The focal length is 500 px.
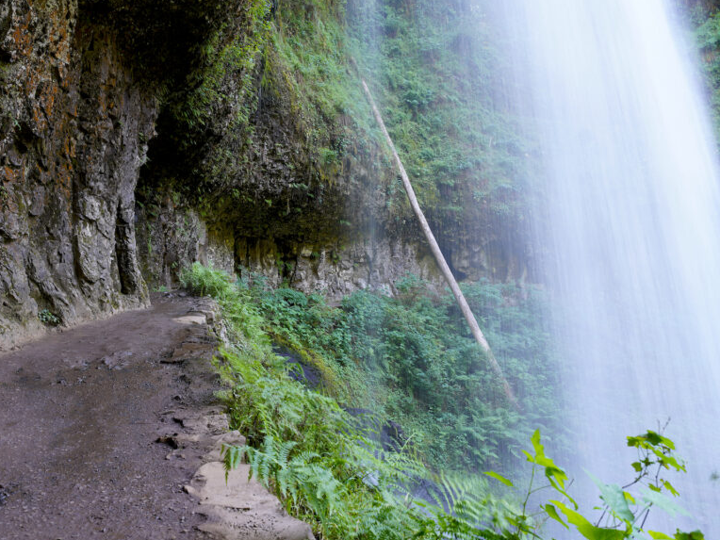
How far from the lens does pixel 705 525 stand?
316 inches

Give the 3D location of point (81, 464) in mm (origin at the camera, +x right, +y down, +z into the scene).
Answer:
(-1640, 1141, 2880)

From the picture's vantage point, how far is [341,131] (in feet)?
42.1

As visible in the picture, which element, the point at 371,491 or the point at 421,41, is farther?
the point at 421,41

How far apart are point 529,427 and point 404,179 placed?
7415 mm

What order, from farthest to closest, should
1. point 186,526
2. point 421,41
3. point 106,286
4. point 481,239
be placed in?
1. point 421,41
2. point 481,239
3. point 106,286
4. point 186,526

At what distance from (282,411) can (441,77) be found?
16.0 m

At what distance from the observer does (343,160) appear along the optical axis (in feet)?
41.7

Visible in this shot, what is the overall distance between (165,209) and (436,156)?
882cm

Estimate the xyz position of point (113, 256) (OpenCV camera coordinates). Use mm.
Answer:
(-3845, -211, 7573)

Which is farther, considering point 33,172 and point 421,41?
point 421,41

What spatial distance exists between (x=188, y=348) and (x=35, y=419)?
1.85 m

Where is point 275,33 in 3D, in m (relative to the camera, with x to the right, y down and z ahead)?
(-2.07, -5.81, 11.97)

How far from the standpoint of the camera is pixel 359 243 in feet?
45.9

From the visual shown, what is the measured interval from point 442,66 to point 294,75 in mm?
7451

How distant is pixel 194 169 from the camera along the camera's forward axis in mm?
9331

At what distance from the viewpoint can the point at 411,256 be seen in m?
14.7

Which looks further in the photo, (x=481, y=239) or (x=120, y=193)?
(x=481, y=239)

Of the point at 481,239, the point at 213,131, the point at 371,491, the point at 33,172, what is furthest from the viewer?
the point at 481,239

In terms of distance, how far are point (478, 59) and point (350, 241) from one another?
9013mm

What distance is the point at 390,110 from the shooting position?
15.9 metres

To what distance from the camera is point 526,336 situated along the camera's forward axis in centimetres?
1238

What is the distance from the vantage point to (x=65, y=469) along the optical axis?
2.82 m
